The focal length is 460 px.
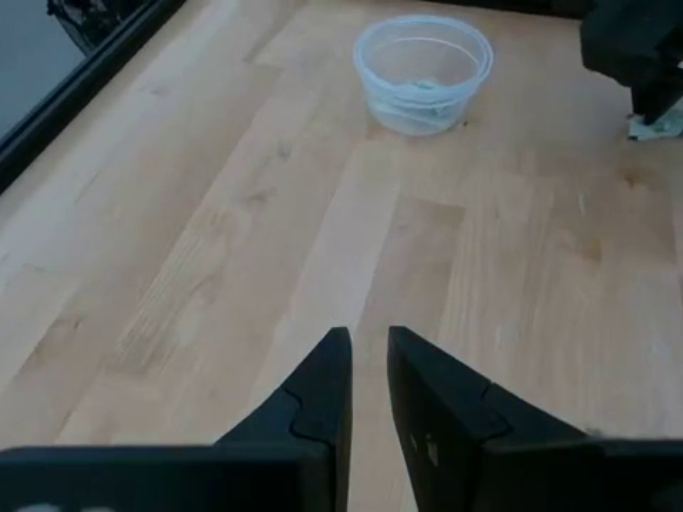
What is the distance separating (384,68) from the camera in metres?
0.39

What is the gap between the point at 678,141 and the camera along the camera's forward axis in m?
0.38

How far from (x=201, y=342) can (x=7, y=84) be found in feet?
7.66

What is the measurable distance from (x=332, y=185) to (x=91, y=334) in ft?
0.64

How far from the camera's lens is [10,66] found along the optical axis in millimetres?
2053

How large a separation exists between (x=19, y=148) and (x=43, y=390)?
21.6cm

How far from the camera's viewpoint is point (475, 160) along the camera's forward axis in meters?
0.37

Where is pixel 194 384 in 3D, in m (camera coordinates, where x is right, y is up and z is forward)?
(-0.086, -0.075, 0.264)

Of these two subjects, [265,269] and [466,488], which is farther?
[265,269]

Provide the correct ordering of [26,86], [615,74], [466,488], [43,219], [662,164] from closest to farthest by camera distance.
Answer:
[466,488] → [615,74] → [43,219] → [662,164] → [26,86]

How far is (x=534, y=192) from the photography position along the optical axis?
0.35 metres

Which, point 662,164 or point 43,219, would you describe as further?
point 662,164

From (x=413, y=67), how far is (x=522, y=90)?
0.10 metres

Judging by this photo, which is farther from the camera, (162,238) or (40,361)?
(162,238)

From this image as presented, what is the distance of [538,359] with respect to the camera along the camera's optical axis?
27.2 centimetres

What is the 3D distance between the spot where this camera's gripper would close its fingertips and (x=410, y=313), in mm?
185

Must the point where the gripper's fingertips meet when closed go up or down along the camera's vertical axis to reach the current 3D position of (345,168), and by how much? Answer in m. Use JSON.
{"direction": "up", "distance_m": 0.089}

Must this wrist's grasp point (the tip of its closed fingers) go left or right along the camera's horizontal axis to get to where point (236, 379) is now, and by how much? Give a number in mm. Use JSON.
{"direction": "left", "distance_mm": 67}

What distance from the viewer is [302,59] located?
0.45 metres

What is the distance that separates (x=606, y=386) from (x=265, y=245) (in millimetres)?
226

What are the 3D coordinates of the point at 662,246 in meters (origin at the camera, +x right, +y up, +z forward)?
(0.216, 0.006, 0.317)

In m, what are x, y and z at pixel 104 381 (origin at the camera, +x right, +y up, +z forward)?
(-0.141, -0.075, 0.266)

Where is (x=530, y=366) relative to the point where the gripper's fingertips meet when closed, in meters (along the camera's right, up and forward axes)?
(0.103, -0.044, 0.160)

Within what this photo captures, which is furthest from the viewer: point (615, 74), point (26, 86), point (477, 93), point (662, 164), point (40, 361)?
point (26, 86)

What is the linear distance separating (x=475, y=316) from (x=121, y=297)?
229 mm

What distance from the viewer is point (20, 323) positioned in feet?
0.94

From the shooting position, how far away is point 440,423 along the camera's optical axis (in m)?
0.07
